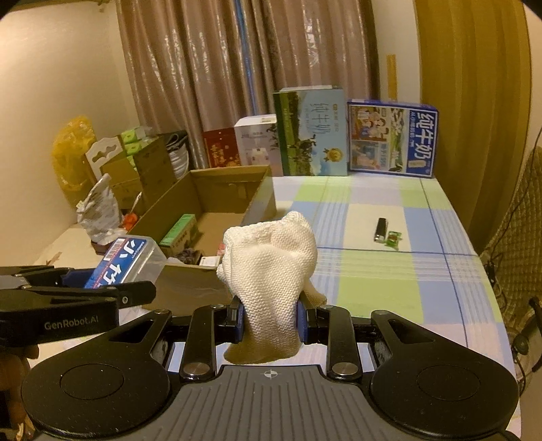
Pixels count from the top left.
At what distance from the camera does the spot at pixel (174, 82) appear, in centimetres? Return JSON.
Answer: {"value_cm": 151.9}
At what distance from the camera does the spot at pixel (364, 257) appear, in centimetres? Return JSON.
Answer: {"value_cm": 47.3}
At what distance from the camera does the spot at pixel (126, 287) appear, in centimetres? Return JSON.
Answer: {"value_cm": 16.0}
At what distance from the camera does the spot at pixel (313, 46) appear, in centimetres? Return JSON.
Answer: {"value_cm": 120.2}
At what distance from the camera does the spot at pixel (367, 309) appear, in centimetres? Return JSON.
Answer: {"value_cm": 37.7}
